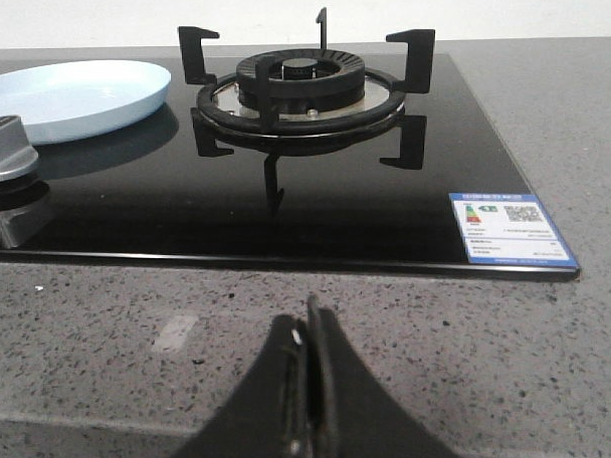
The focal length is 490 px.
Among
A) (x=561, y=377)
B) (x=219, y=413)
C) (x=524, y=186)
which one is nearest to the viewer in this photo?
(x=219, y=413)

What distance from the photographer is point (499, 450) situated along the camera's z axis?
0.519 ft

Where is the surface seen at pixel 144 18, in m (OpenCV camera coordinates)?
(-0.222, -0.289, 0.674)

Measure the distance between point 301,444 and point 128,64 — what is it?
0.469 m

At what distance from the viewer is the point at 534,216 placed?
254 millimetres

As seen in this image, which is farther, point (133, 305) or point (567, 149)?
point (567, 149)

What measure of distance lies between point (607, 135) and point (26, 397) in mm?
387

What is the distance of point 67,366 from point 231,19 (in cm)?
58.1

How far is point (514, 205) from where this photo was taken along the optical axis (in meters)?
0.264

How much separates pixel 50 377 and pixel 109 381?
0.076ft

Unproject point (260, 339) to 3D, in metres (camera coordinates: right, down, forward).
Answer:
(-0.018, 0.044, 0.199)

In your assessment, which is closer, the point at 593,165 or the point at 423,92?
the point at 593,165

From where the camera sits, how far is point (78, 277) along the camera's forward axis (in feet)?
0.778

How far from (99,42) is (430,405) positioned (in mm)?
703

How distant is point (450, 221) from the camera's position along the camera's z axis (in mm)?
253

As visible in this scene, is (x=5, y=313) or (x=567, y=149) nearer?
(x=5, y=313)

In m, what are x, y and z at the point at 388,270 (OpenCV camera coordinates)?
(0.038, 0.019, 0.228)

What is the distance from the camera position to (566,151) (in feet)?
1.114

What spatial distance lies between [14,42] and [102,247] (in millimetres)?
627

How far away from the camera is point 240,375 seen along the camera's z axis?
185mm

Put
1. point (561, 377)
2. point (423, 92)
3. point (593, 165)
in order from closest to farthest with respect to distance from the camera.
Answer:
point (561, 377) → point (593, 165) → point (423, 92)

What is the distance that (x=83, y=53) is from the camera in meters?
0.665

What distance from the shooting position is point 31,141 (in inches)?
13.37
